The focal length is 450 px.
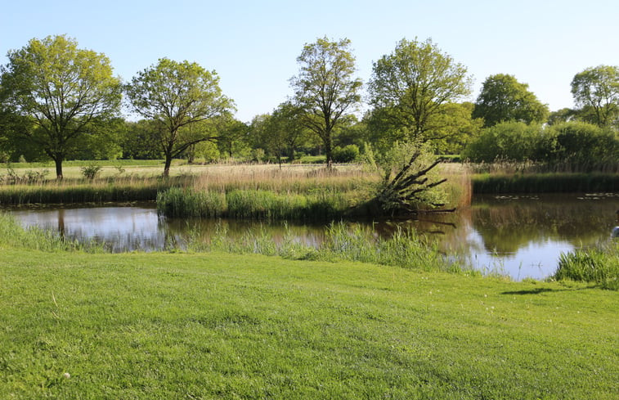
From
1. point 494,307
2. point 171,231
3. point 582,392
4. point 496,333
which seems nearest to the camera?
point 582,392

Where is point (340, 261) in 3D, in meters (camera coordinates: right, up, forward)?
(0.70, -1.38, 10.09)

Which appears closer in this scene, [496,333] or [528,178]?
[496,333]

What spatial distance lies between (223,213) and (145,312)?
16213 mm

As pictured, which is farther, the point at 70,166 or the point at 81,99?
the point at 70,166

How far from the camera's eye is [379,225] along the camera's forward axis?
711 inches

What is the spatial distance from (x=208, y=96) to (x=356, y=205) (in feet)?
56.9

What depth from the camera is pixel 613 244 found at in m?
11.6

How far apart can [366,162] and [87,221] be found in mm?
12656

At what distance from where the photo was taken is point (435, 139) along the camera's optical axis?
109ft

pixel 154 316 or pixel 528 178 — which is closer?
pixel 154 316

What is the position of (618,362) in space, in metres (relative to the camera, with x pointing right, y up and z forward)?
(2.86, -1.51, 4.15)

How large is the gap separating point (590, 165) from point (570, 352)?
31503 millimetres

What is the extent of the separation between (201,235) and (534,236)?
11511 millimetres

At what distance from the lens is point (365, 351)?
4.22 metres

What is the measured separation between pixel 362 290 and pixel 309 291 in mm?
1022

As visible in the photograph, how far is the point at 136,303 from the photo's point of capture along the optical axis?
540cm

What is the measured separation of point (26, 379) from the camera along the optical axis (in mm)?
3705

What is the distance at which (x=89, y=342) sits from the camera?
170 inches

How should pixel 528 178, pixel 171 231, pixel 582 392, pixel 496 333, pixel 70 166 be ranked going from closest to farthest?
pixel 582 392, pixel 496 333, pixel 171 231, pixel 528 178, pixel 70 166

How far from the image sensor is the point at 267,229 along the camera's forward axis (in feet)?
57.5

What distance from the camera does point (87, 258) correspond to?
9281 millimetres

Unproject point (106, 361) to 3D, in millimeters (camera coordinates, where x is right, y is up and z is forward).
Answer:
(-1802, -1432, 3984)
